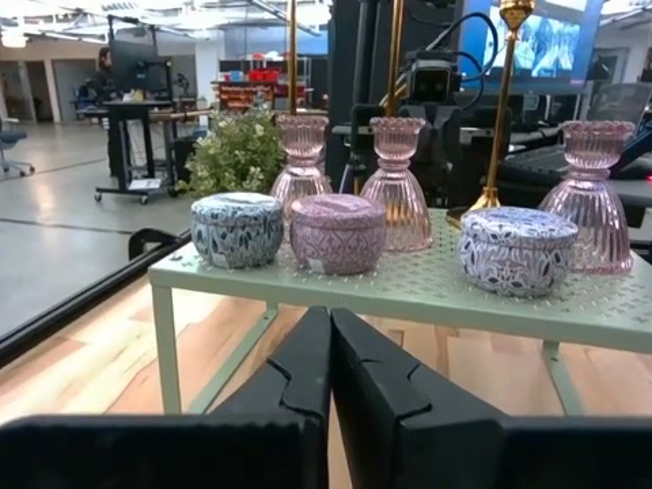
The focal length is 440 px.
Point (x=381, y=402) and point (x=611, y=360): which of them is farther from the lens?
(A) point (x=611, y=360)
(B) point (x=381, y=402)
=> A
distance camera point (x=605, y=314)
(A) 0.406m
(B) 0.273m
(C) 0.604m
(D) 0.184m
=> B
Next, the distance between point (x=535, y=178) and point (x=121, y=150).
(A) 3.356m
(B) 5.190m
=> A
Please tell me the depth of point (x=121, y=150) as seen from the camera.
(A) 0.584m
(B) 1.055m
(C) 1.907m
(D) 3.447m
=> D
